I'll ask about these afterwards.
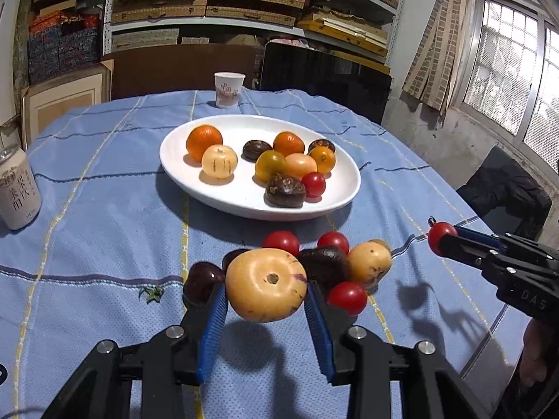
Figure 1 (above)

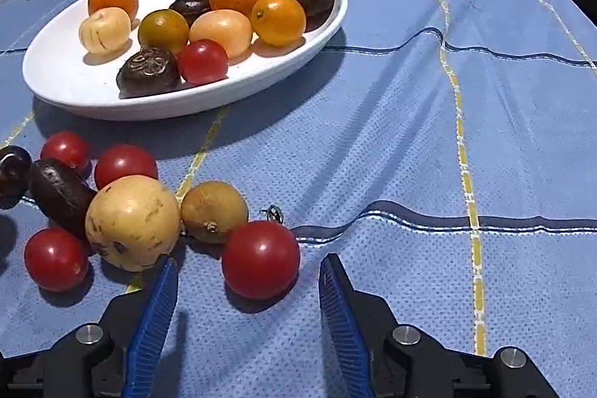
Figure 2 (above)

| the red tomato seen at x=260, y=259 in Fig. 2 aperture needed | 3 centimetres |
